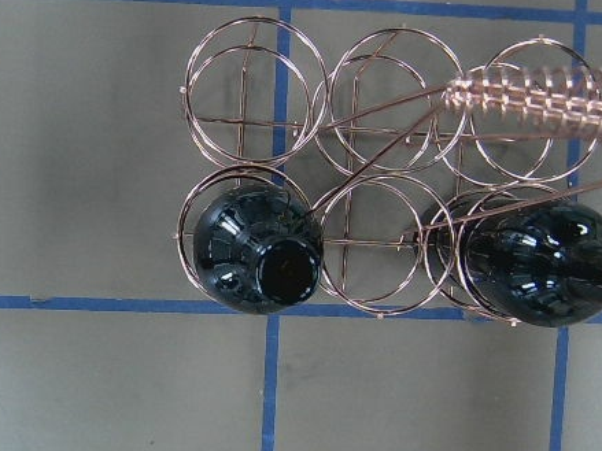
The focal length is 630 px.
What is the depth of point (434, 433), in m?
0.51
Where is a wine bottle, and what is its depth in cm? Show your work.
Location: (237, 229)
Opposite edges: (257, 184), (257, 313)
Apparent span = 313 - 184 = 129 px
True span: about 6.9 cm
Depth = focal length * true span / apparent span = 630 * 6.9 / 129 = 33.7 cm
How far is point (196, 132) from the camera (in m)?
0.49
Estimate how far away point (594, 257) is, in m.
0.30
